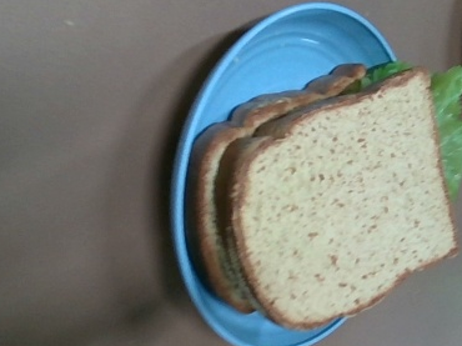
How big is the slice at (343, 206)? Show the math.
Physical span ≈ 11.3 cm
Edges: (309, 106), (376, 301)
Apparent span = √((376 - 309)² + (301 - 106)²) = 206 px
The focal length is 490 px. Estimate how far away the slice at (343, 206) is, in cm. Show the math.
Distance = focal length · physical span / apparent span = 490 · 11.3 / 206 = 26.9 cm
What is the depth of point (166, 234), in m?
0.24
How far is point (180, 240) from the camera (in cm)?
21.9
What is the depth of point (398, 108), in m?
0.26
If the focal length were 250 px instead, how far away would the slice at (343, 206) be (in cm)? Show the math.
Distance = focal length · physical span / apparent span = 250 · 11.3 / 206 = 13.7 cm
